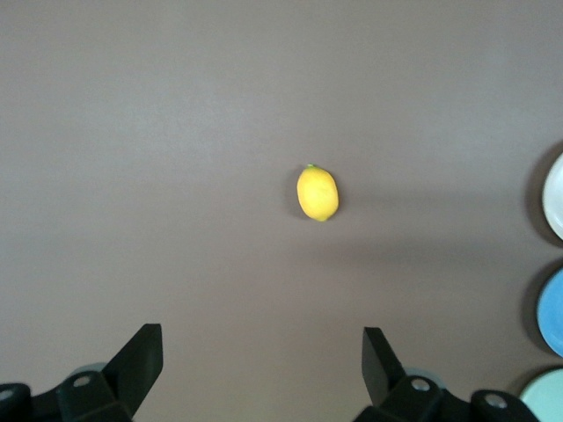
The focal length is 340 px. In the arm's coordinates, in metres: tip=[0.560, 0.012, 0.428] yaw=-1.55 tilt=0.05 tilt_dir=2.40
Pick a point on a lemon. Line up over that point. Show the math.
Lemon: at (318, 192)
Spot straight below the gripper: (287, 219)
Gap right in the picture ≈ 0.048 m
Gap up in the picture ≈ 0.048 m
Picture right, in the arm's axes = (cos(yaw), sin(yaw)) = (cos(-1.55), sin(-1.55)) = (0.021, -1.000)
Picture up, in the arm's axes = (-sin(yaw), cos(yaw)) = (1.000, 0.021)
Move = gap right × picture right + gap up × picture up = 0.048 × (0.021, -1.000) + 0.048 × (1.000, 0.021) = (0.049, -0.047) m
Target = tip + move = (0.560, 0.012) + (0.049, -0.047) = (0.609, -0.035) m
Distance to move = √(0.049² + (-0.047)²) = 0.068 m
Lined up to begin with (within 0.02 m)? 0.068 ≥ 0.02, so no
